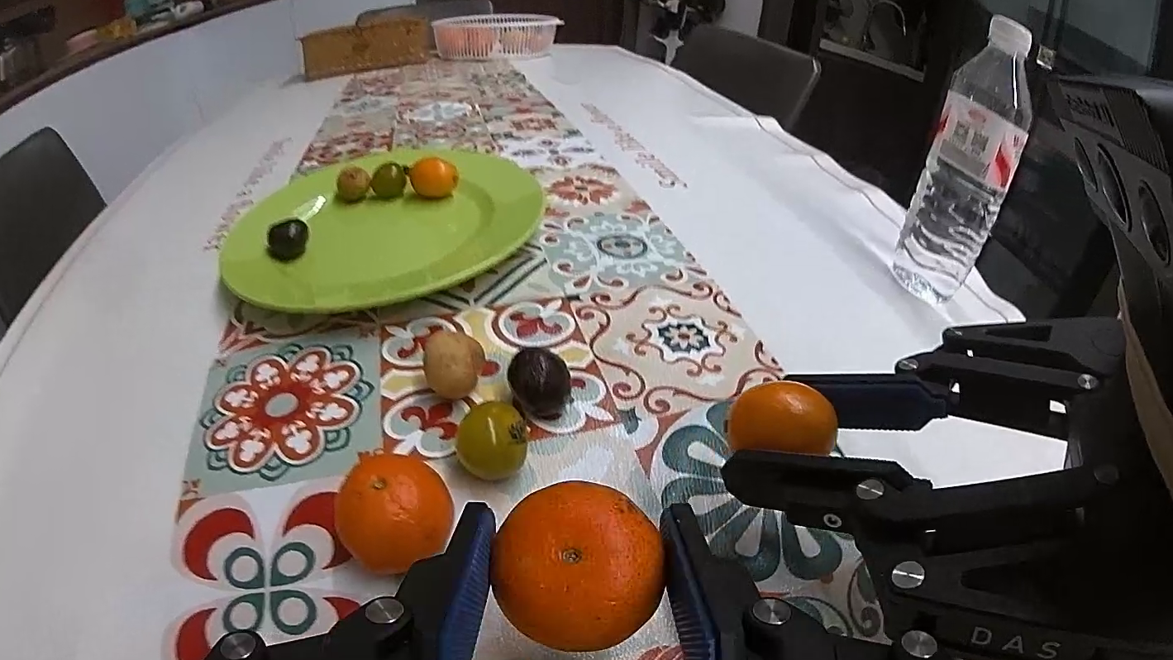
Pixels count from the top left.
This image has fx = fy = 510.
For the larger orange fruit at 575,554 to get to the green plate at 374,251, it must be dragged across the image to the left.
Compared with the wicker box at 387,43, the larger orange fruit at 575,554 sits to the right in the photo.
the depth move for the larger orange fruit at 575,554 to reach the green plate at 374,251, relative to the camera, is farther
Shifting the larger orange fruit at 575,554 onto where the dark fruit at 539,375 is means going, along the camera's axes, 15 millimeters left, 40 millimeters up and 99 millimeters forward.
